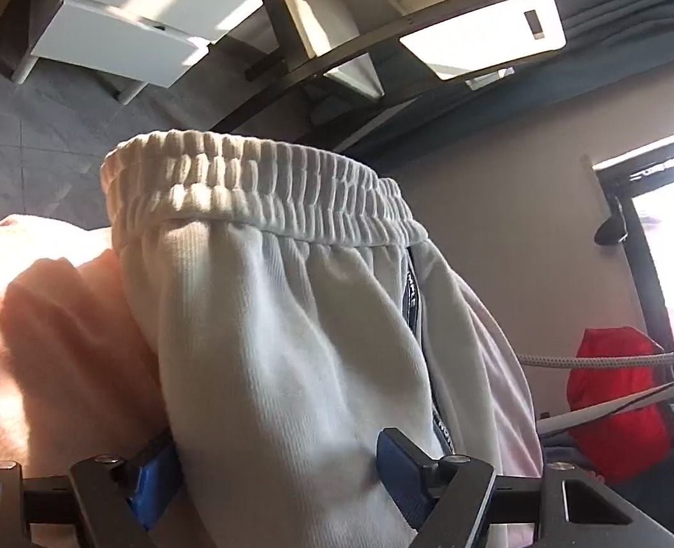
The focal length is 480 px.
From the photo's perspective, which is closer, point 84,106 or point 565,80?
point 84,106

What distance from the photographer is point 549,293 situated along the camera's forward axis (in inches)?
57.74

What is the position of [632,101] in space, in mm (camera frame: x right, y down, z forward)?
(1013, -610, 1320)

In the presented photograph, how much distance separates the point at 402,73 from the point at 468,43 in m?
0.492

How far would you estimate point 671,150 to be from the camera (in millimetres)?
1324

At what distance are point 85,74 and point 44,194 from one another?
0.367m

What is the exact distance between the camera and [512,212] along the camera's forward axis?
1543 mm

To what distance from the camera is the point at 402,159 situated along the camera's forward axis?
1708mm

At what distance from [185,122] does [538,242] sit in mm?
1154

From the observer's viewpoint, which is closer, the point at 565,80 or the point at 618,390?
the point at 618,390

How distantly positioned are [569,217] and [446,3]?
87.7 cm

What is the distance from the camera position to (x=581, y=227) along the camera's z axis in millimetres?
1425

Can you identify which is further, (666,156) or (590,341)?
(666,156)

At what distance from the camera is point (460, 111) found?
1.572m

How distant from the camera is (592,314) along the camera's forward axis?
1.392 meters

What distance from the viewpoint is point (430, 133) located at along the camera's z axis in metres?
1.641

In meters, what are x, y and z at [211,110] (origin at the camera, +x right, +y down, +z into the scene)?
(-0.358, -0.492, 1.317)

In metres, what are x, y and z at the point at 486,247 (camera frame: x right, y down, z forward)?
(0.515, -0.096, 1.582)

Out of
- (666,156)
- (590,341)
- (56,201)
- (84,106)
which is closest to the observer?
(56,201)

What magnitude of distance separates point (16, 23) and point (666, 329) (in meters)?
2.054

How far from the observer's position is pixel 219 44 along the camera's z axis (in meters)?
1.453

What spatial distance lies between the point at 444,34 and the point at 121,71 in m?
0.704

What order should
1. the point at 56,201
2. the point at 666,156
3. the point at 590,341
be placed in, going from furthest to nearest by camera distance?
the point at 666,156 > the point at 590,341 > the point at 56,201
